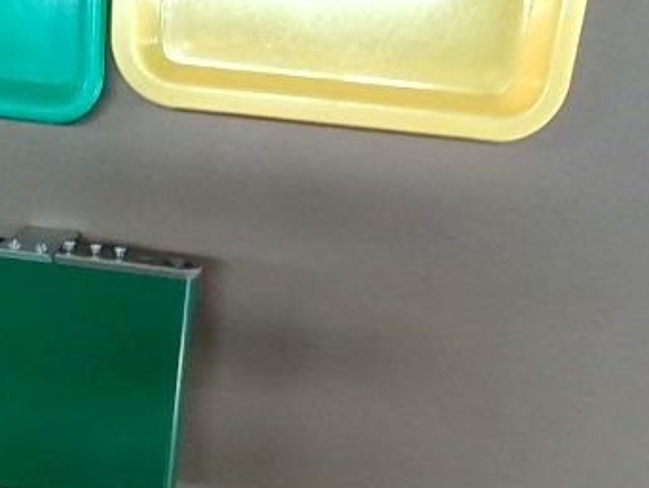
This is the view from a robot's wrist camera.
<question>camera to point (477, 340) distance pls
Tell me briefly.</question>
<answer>From where the picture was taken, point (477, 340) is about 50.3 cm away.</answer>
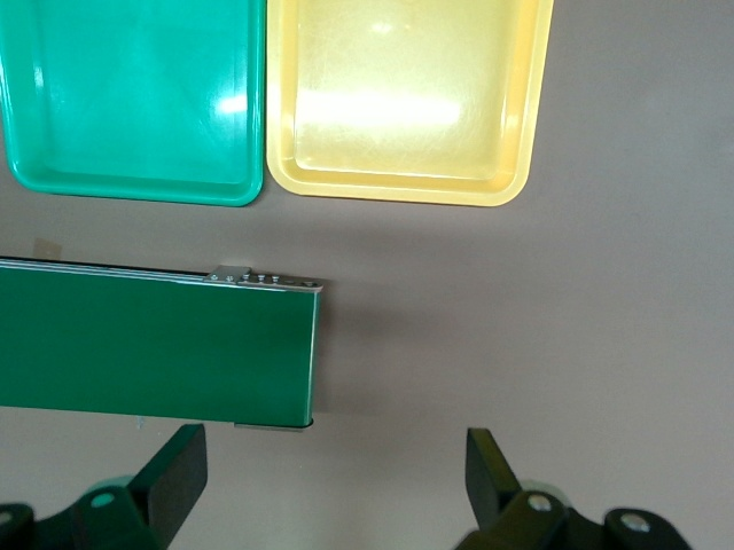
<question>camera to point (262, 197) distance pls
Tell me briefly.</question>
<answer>From where the picture was taken, point (262, 197) is about 47.8 cm away.</answer>
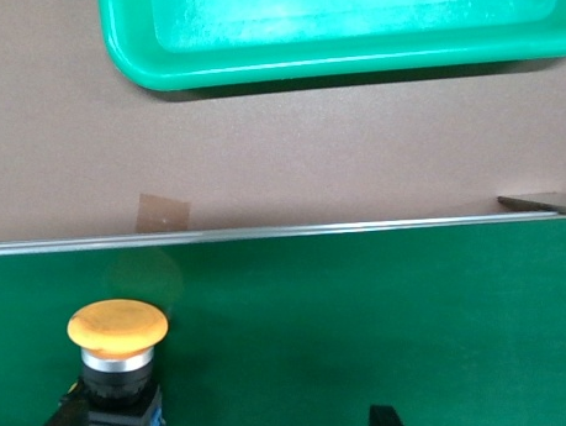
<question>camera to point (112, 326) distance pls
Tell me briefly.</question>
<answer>From where the picture was taken, point (112, 326) is about 18.3 cm away.</answer>
